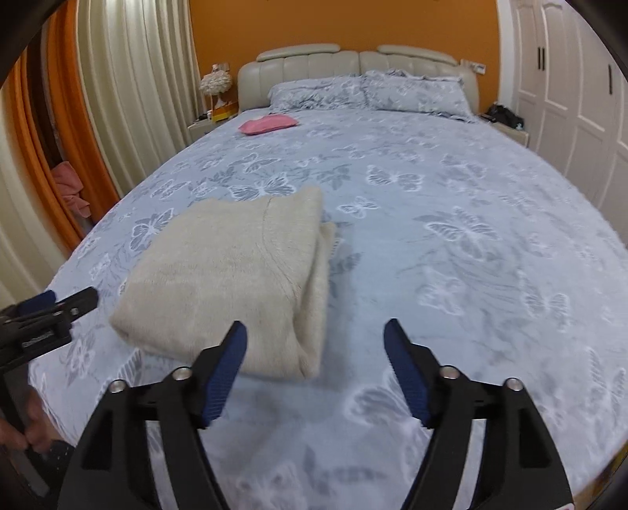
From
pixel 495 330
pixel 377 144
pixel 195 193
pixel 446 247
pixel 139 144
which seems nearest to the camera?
pixel 495 330

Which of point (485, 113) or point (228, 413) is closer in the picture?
point (228, 413)

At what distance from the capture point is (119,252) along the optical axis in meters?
0.40

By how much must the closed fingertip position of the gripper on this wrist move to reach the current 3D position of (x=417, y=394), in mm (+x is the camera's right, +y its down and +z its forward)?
(33, 8, -60)

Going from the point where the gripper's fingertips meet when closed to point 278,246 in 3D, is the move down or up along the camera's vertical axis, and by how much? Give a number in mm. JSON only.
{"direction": "up", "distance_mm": 54}

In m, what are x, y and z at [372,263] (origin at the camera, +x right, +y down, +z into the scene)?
(0.075, 0.000, 0.316)

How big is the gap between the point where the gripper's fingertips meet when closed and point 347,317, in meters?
0.14

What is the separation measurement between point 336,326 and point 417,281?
0.12 meters

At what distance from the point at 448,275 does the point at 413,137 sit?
0.68m

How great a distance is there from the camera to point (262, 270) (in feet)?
0.77

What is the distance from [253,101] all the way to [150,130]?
817 mm

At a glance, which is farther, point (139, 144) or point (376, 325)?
point (139, 144)

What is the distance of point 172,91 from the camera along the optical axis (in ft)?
4.49

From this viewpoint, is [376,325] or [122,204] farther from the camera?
[122,204]

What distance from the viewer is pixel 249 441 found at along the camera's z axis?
17.0 cm

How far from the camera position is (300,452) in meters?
0.16

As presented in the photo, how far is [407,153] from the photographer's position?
605mm

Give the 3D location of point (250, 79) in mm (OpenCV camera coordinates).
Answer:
(-498, -1413, 1421)

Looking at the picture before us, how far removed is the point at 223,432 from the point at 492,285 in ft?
1.18

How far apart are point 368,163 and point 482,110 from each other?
205.9 cm

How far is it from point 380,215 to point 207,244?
27.3 centimetres

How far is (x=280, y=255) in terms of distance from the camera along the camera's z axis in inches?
9.58

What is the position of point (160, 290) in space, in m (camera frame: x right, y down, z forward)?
(-0.166, 0.029, 0.223)

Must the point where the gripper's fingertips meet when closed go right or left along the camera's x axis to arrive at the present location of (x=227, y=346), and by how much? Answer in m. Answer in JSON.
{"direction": "left", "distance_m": 0.037}

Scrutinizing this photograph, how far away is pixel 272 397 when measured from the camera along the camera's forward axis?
202 millimetres

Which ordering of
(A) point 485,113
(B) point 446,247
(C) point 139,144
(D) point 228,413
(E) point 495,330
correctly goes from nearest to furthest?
(D) point 228,413
(E) point 495,330
(B) point 446,247
(C) point 139,144
(A) point 485,113

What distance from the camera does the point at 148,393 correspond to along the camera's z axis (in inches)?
2.38
